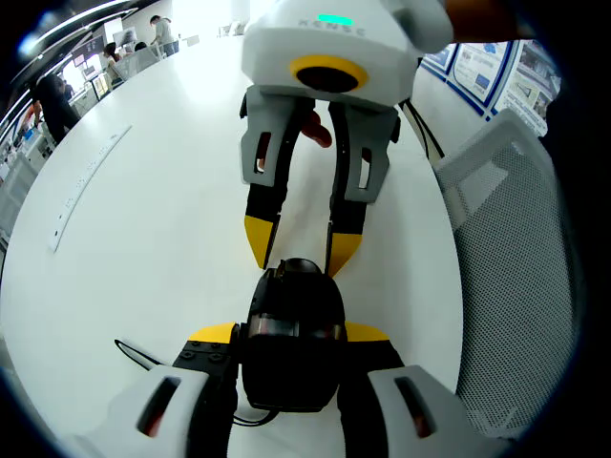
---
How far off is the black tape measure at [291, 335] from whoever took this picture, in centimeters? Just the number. 6.9
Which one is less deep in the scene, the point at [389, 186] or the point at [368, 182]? point at [368, 182]
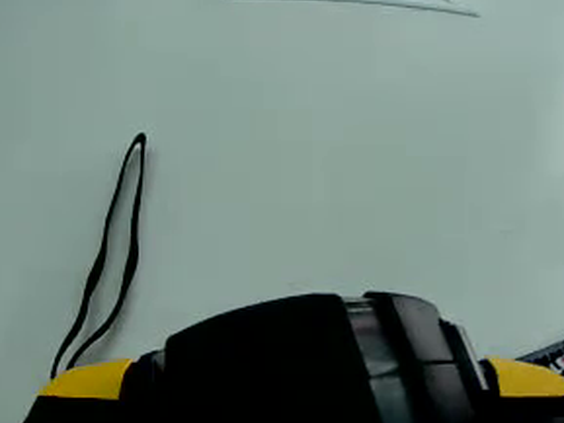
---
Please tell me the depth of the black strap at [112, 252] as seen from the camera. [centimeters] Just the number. 17.1
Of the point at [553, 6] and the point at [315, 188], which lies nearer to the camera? point at [315, 188]
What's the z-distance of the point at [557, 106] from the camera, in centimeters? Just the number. 28.7
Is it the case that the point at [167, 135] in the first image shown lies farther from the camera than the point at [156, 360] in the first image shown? yes
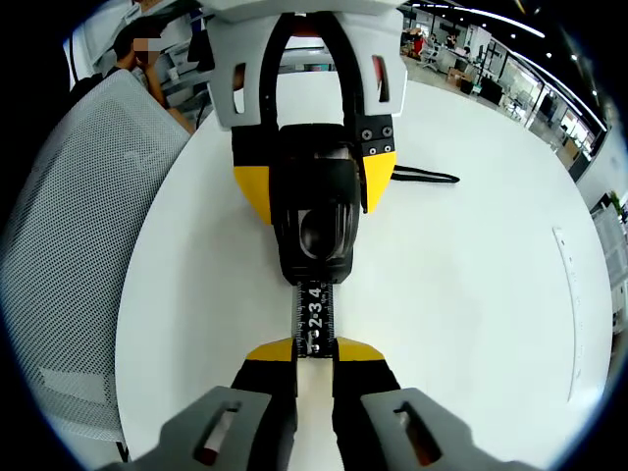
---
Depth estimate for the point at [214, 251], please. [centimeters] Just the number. 15.5
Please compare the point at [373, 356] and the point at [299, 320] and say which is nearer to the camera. point at [373, 356]
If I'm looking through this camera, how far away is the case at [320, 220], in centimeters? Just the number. 9.0
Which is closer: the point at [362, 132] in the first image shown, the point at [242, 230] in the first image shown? point at [362, 132] in the first image shown
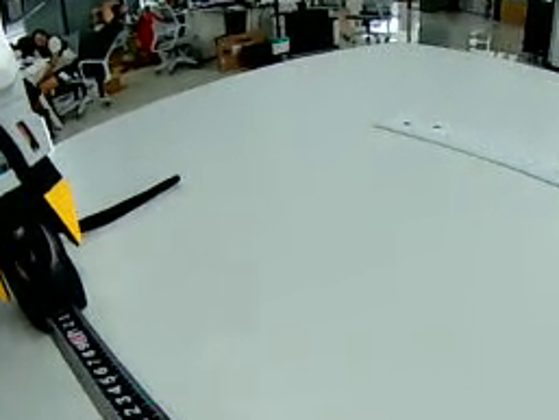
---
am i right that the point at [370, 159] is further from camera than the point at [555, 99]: no
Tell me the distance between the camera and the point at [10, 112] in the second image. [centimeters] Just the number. 22.9
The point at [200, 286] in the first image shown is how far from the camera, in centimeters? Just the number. 15.0
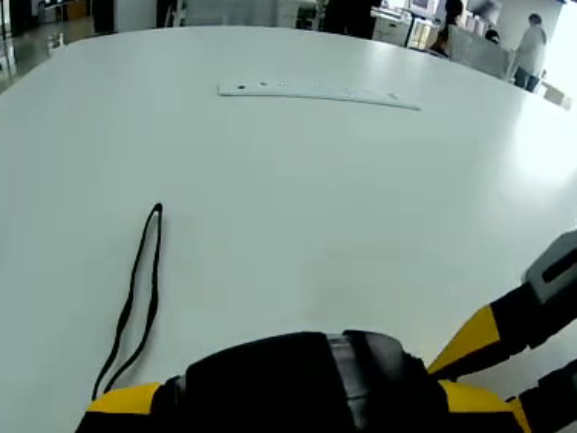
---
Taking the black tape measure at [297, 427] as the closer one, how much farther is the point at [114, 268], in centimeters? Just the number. 11.9
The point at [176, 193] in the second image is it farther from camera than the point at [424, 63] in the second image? no
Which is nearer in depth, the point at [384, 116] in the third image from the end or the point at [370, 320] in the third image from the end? point at [384, 116] in the third image from the end
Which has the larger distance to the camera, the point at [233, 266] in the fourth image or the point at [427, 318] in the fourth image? point at [233, 266] in the fourth image
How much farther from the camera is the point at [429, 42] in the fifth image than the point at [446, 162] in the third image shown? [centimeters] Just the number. 275.7
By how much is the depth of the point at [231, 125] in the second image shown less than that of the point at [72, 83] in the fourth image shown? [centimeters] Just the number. 374.0
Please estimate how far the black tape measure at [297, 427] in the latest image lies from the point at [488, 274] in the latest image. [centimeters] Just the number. 21.3
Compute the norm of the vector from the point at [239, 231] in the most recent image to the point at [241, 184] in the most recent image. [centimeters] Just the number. 5.1
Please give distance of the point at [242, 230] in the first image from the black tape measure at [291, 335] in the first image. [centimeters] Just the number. 12.5
